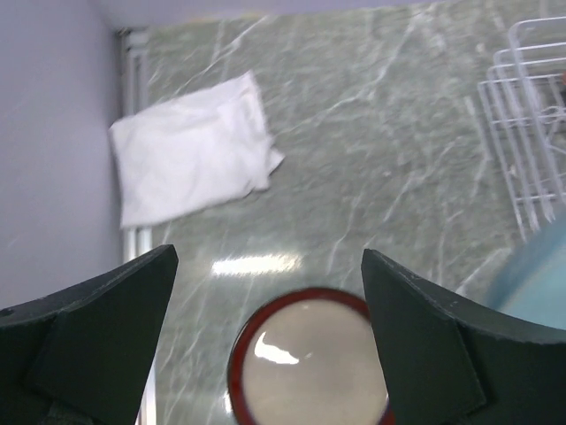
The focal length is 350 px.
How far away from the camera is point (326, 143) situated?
0.484 metres

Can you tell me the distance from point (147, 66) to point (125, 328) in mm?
505

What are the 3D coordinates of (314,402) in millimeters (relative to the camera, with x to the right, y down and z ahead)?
(38, 220, 403)

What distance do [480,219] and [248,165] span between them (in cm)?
31.9

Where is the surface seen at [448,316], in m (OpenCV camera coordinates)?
(0.038, 0.023, 0.077)

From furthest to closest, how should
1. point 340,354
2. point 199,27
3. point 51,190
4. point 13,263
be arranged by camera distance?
point 199,27 → point 340,354 → point 51,190 → point 13,263

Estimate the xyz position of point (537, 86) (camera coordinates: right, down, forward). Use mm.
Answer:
(377, -189, 505)

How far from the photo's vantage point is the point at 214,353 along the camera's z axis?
423 millimetres

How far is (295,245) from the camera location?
17.80 inches

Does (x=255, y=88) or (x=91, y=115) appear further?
(x=255, y=88)

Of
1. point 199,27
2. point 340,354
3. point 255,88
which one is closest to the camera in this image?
point 340,354

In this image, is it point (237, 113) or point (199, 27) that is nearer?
point (237, 113)

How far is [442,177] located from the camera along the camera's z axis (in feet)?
1.553

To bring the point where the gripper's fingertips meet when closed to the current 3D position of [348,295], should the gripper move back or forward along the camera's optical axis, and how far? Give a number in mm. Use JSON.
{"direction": "forward", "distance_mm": 251}

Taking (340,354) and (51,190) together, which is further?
(340,354)

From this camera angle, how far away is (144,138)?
1.563ft

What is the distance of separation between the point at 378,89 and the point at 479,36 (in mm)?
187

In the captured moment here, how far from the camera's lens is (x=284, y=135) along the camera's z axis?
486mm

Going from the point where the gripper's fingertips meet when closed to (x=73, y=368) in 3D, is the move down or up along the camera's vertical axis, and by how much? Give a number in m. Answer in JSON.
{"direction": "down", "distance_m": 0.017}

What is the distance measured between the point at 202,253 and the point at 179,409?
187 millimetres

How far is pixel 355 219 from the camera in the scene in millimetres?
460

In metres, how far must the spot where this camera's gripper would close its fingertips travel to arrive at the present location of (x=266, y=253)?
0.303

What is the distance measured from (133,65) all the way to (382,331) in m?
0.549

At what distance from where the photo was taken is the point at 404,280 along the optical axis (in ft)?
0.344

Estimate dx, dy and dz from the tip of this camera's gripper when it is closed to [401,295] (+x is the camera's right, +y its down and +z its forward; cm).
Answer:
(4.1, 0.6, -4.9)

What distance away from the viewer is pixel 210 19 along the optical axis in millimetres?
528

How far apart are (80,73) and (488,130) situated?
0.550m
